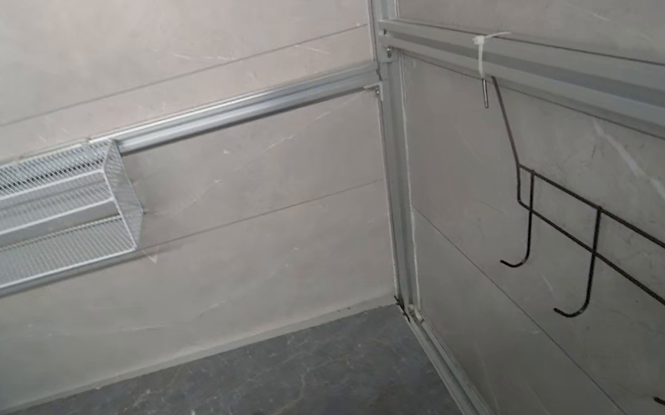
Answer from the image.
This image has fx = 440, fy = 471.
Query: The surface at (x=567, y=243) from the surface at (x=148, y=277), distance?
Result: 63 cm
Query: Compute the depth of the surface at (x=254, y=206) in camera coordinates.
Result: 74 cm
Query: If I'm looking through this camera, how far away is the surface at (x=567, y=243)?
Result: 46 cm
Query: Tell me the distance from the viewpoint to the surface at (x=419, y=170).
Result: 72 cm
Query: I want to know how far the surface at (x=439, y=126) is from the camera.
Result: 62 cm
